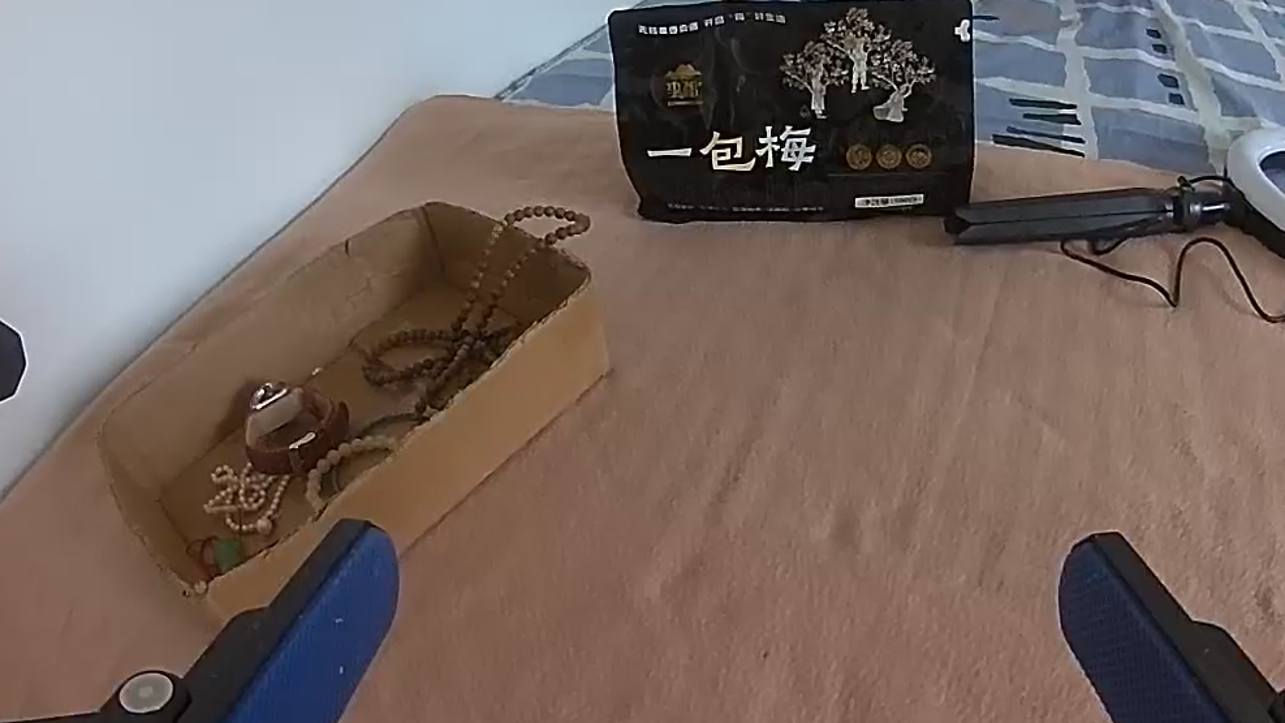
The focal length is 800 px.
length of the black snack bag @ (754, 107)	0.23 m.
